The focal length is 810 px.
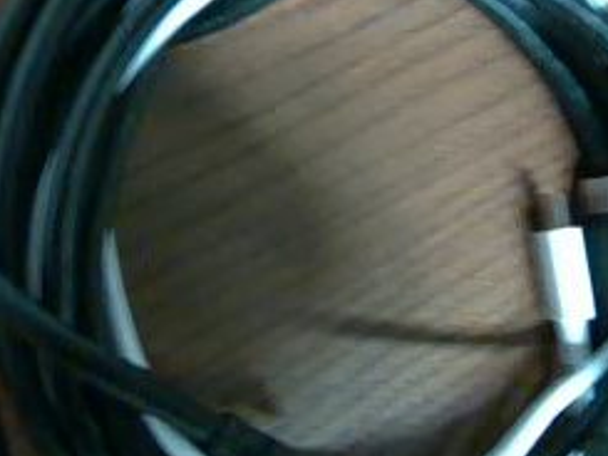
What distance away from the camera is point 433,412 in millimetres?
144

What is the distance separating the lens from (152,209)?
0.426 ft

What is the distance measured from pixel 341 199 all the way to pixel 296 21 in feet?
0.105

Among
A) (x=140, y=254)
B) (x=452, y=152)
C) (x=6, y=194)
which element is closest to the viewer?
(x=6, y=194)

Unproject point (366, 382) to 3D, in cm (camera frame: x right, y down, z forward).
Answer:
(1.1, 2.7, 14.0)

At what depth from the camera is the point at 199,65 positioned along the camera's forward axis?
13.4 cm

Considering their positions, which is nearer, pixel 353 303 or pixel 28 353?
pixel 28 353

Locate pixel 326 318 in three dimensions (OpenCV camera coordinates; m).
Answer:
(0.004, 0.016, 0.138)

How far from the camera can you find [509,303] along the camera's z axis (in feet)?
0.495

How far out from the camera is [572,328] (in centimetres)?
14.5

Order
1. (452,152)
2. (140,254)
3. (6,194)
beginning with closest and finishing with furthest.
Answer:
(6,194) < (140,254) < (452,152)

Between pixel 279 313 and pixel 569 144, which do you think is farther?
pixel 569 144

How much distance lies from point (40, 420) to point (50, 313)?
1.6 cm

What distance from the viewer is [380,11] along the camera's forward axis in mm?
147

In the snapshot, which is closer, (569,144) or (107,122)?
(107,122)

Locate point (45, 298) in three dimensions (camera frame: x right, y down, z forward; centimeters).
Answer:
(-3.4, 0.9, 10.5)

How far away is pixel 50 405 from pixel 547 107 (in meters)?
0.106

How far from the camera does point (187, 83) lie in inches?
5.25

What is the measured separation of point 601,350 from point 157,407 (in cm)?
8.2

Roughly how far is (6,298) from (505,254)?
0.091m

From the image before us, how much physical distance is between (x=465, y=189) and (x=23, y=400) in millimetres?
85

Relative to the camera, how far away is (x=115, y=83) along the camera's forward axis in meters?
0.109

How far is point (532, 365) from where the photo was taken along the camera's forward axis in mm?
152
